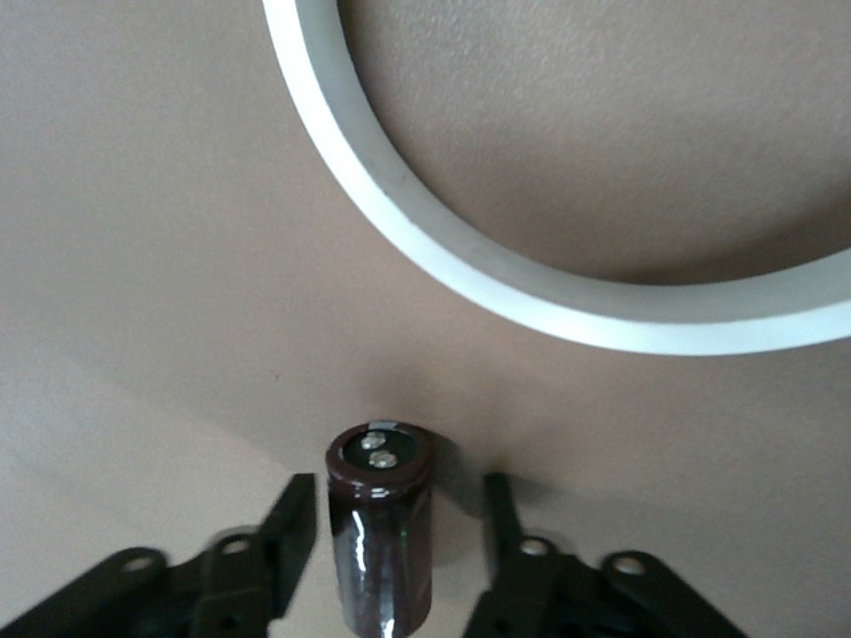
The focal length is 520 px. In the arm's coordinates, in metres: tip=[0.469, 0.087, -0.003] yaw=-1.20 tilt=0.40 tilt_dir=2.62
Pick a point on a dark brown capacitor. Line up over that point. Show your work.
Dark brown capacitor: at (382, 531)
Where the gripper would land: (397, 519)
Offset right in the picture ~ 0.006 m (measured in the arm's xy plane; from this camera angle, the point appears left of the landing spot)
Offset up in the picture ~ 0.017 m (measured in the arm's xy plane; from this camera angle, the point appears below the landing spot)
Picture right, in the arm's axes = (cos(yaw), sin(yaw)) = (cos(-1.20), sin(-1.20)) = (0.362, -0.932)
Picture up, in the arm's axes = (-sin(yaw), cos(yaw)) = (0.932, 0.362)
Move = offset right * picture right + offset up * picture up = 0.006 * (0.362, -0.932) + 0.017 * (0.932, 0.362) = (0.018, 0.001) m
Goal = tip + move = (0.469, 0.087) + (0.018, 0.001) = (0.487, 0.088) m
Length of the move = sqrt(0.018**2 + 0.001**2) = 0.018 m
Already lined up (within 0.02 m)? 0.018 < 0.02, so yes
